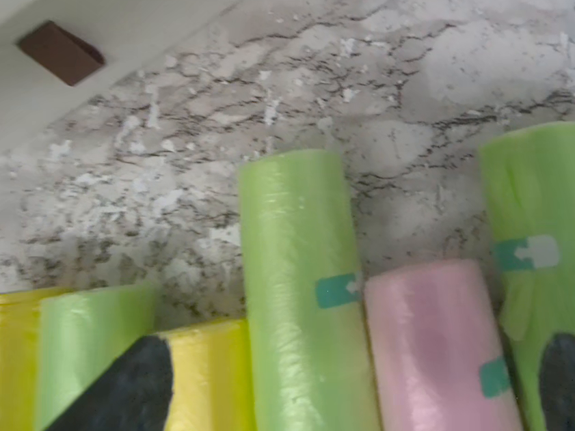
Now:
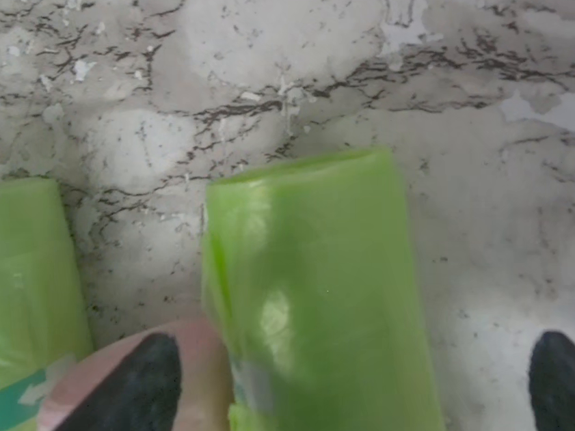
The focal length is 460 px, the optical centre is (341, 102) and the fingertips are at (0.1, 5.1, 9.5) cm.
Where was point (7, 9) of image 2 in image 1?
[295, 56]
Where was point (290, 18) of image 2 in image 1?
[501, 64]
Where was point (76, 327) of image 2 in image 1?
[357, 259]
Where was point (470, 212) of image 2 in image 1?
out of view
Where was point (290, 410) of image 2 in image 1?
[563, 269]
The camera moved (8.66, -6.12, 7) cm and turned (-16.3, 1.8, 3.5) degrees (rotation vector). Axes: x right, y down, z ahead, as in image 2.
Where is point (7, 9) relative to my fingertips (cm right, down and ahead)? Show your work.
Match in image 1: (295, 56)
Lens distortion: small
Without the rotation = (295, 56) rotated by (16.3, -1.8, -3.5) degrees = (269, -81)
Disparity in x = 269 - 7 = 262 px
Pixels from centre = 269 - 341 = -72 px
Depth = (focal length * move right - pixels from centre * move ahead) / disparity = (460 * 8.66 - (-72) * 7) / 262 = (3983.6 - (-504)) / 262 = 4487.6 / 262 = 17.1 cm
Right of the camera ~ -12.5 cm
Down from the camera ~ -3.2 cm
From the fingertips = (right, down, depth) - fingertips = (-12.5, -3.2, 17.1) - (0.1, 5.1, 9.5) = (-12.6, -8.3, 7.6) cm
If I closed now, would that point be between the fingertips? no
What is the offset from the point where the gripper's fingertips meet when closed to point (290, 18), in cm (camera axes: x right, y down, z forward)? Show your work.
Match in image 1: (501, 64)
Lens distortion: small
Without the rotation = (501, 64) rotated by (16.3, -1.8, -3.5) degrees = (489, -84)
Disparity in x = 489 - 290 = 199 px
Pixels from centre = 489 - 341 = 148 px
Depth = (focal length * move right - pixels from centre * move ahead) / disparity = (460 * 8.66 - 148 * 7) / 199 = (3983.6 - 1036) / 199 = 2947.6 / 199 = 14.8 cm
Right of the camera ~ -1.6 cm
Down from the camera ~ -2.5 cm
From the fingertips = (right, down, depth) - fingertips = (-1.6, -2.5, 14.8) - (0.1, 5.1, 9.5) = (-1.7, -7.6, 5.3) cm
If I closed now, would that point be between the fingertips? no
